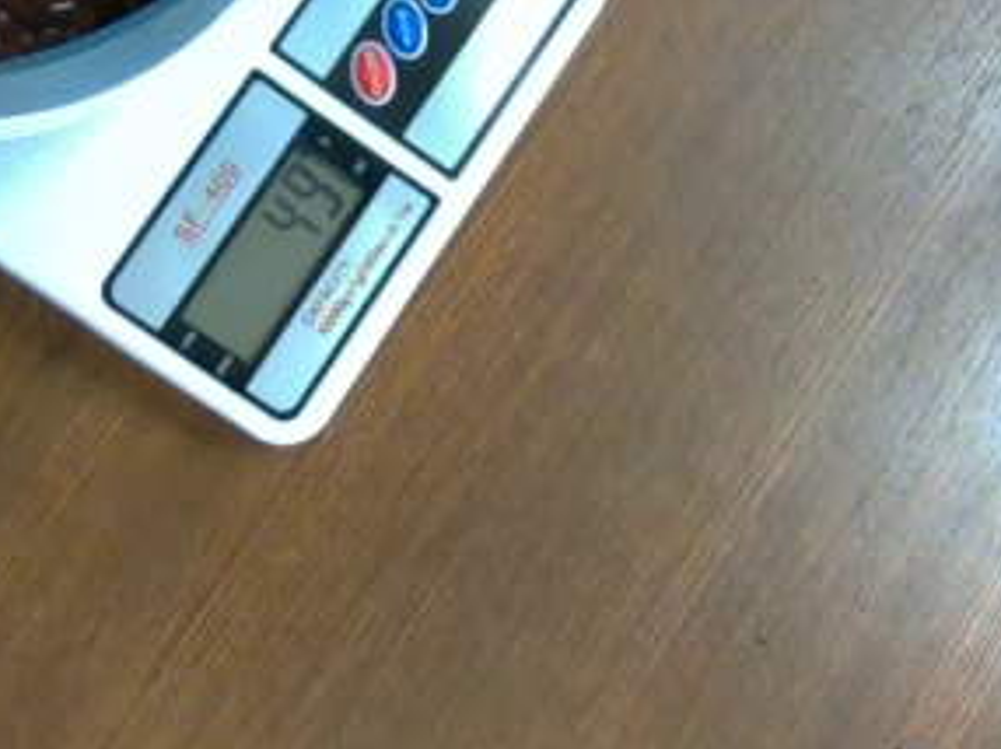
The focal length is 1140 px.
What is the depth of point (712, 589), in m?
0.292
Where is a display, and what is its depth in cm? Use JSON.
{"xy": [302, 211], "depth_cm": 27.9}
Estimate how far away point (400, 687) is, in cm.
28.6
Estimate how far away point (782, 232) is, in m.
0.304
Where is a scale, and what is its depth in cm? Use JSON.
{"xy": [232, 211], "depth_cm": 27.6}
